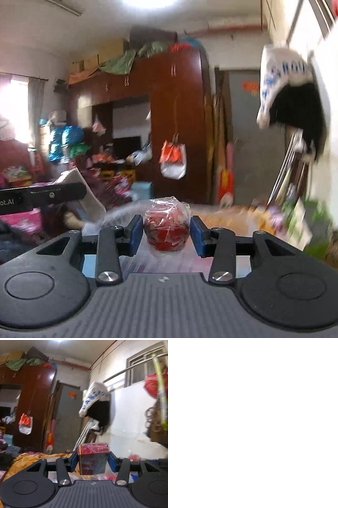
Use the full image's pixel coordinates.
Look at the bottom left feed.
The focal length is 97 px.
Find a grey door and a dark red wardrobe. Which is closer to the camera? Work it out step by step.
Grey door: pixel (68, 420), depth ~ 267.1 cm
Dark red wardrobe: pixel (32, 402), depth ~ 192.8 cm
Compare the depths: 192.8 < 267.1
Closer: dark red wardrobe
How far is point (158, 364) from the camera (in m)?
0.44
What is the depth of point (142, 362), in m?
0.73
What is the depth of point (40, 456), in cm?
111.2
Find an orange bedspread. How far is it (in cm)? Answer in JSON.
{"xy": [32, 460], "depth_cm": 95.1}
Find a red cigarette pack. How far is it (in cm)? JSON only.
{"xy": [93, 458], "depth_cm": 13.4}
